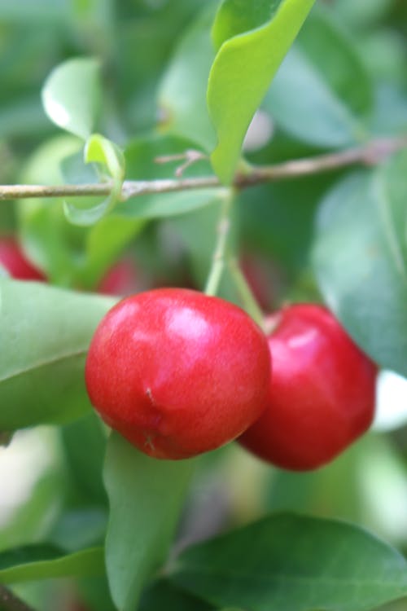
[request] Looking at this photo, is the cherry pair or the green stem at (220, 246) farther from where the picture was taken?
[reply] green stem
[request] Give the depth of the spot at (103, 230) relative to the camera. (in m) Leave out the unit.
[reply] 0.211
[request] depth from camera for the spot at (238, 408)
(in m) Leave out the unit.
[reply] 0.163
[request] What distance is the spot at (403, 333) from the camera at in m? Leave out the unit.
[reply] 0.182
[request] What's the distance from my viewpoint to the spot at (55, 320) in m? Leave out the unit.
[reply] 0.176
